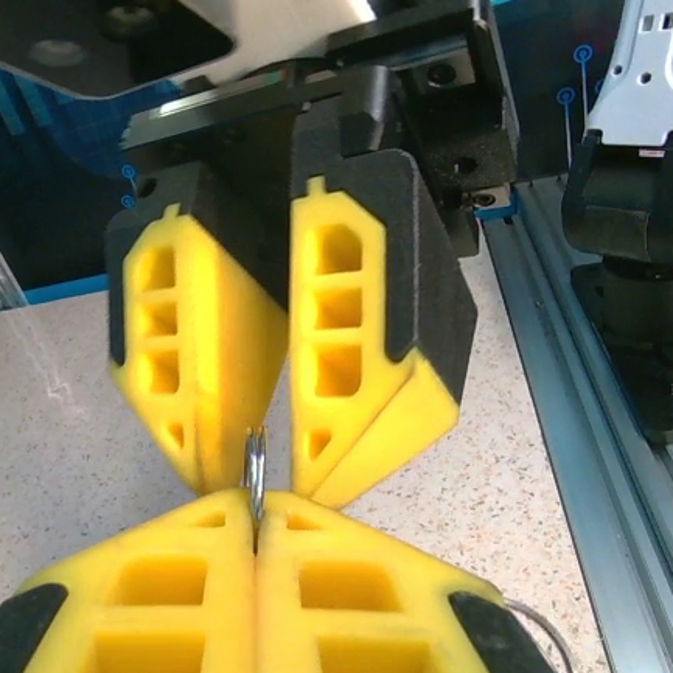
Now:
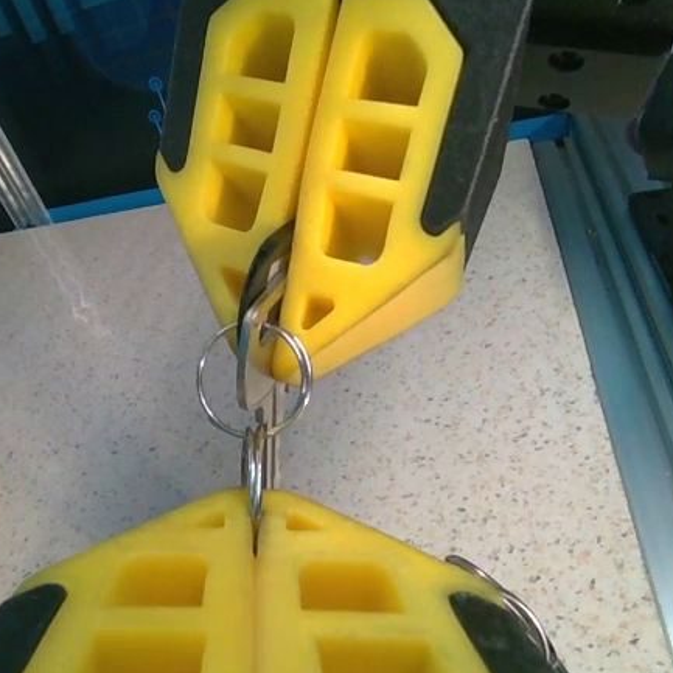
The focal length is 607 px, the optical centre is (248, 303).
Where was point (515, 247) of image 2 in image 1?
hidden
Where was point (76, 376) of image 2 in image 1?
[48, 458]
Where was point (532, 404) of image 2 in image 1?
[488, 472]
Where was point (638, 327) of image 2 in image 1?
[583, 393]
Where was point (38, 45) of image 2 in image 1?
[16, 138]
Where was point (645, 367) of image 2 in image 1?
[592, 432]
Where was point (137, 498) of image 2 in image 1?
hidden
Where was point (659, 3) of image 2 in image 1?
moved
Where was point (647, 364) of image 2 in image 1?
[593, 429]
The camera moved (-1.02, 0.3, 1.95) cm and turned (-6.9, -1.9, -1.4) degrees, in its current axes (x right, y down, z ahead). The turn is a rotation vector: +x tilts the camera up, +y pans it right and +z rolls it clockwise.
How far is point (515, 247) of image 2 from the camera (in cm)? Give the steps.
Match in image 1: hidden, so can't triangulate
Depth ≈ 48.1 cm
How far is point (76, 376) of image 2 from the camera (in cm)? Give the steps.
Match in image 1: (48, 458)
Lens distortion: small
Without the rotation = (48, 458) rotated by (6.9, 1.9, 1.4) degrees = (72, 376)
Disparity in x = 72 - 76 = -4 px, too small to triangulate
Depth ≈ 53.2 cm
